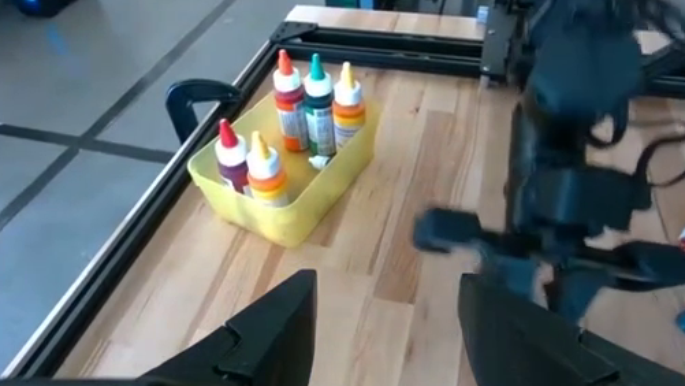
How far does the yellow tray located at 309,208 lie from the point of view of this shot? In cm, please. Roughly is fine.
Looks like 43 cm.
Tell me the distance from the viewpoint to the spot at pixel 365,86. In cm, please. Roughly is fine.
I'd say 64 cm.
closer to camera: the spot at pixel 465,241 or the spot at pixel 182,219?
The spot at pixel 465,241 is closer.
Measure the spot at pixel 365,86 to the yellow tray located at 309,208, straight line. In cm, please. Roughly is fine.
Just about 27 cm.
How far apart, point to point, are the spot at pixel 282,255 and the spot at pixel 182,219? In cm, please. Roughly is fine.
About 12 cm, straight-line.
